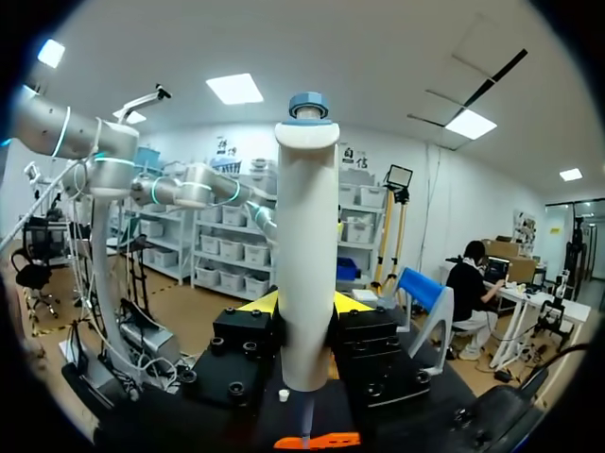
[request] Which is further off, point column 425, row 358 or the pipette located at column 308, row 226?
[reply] point column 425, row 358
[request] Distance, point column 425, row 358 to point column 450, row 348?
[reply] 5 ft
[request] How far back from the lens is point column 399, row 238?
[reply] 7 ft
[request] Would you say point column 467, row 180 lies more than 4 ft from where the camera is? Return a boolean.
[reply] true
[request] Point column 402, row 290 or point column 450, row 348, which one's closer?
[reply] point column 450, row 348
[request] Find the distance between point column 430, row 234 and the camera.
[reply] 8 ft
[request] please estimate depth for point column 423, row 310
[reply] 8 ft
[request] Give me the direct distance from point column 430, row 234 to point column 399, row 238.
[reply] 3 ft
